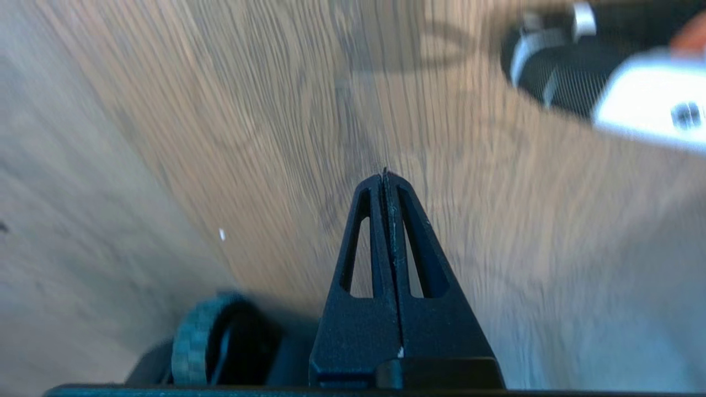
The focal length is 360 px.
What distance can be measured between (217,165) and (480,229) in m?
0.28

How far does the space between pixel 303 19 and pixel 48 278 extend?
0.60m

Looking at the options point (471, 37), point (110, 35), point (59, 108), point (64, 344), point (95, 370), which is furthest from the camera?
point (95, 370)

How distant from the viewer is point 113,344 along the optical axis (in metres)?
0.72

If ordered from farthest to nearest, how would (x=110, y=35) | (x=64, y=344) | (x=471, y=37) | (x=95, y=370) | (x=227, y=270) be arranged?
(x=95, y=370)
(x=64, y=344)
(x=227, y=270)
(x=110, y=35)
(x=471, y=37)

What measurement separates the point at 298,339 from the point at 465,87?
1.356ft

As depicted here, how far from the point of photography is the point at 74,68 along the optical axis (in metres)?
0.30

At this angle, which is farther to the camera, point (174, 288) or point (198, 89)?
point (174, 288)

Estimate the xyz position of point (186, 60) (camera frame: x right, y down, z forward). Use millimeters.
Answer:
(-133, -110, 284)

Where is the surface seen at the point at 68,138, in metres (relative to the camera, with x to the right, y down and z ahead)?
(-0.287, -0.060, 0.355)

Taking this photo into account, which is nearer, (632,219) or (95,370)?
(632,219)

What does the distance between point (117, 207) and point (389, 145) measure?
0.33 meters

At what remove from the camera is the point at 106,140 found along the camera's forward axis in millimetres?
351

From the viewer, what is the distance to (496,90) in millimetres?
271

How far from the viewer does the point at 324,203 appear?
373 millimetres

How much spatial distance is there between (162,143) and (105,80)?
69 mm

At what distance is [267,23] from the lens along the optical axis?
258 mm

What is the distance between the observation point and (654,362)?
0.53 metres

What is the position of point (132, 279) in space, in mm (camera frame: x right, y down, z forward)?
(-333, 125, 533)

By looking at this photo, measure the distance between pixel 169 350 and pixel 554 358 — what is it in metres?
0.61

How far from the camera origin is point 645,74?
0.472ft

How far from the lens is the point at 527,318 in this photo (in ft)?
1.57
